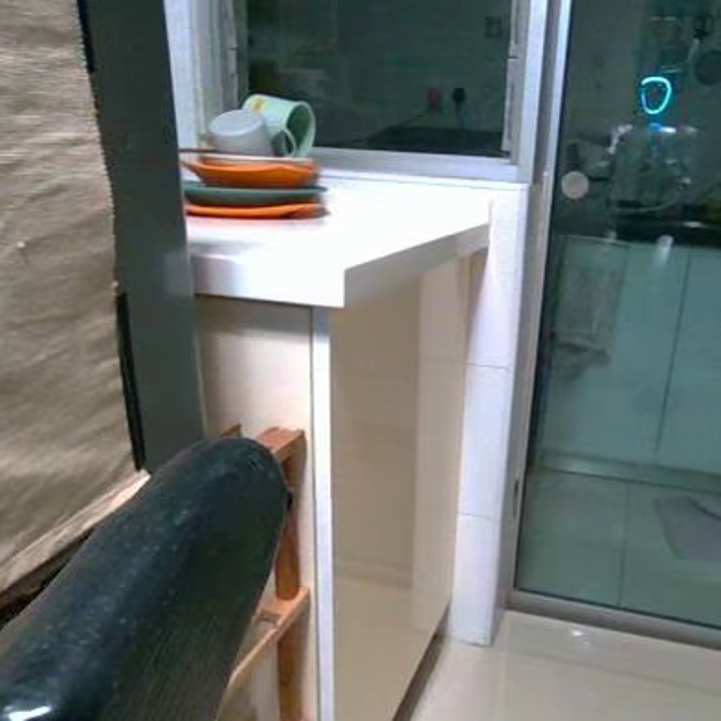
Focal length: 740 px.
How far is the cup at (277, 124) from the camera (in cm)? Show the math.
Actual size ≈ 7.1 cm
Endpoints: (273, 146), (283, 99)
Apparent size = √((283 - 273)² + (146 - 99)²) = 48 px
Distance = focal length · actual size / apparent size = 740 · 7.1 / 48 = 109.5 cm
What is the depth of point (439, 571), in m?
1.109
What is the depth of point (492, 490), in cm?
116.8
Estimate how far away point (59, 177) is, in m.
0.391
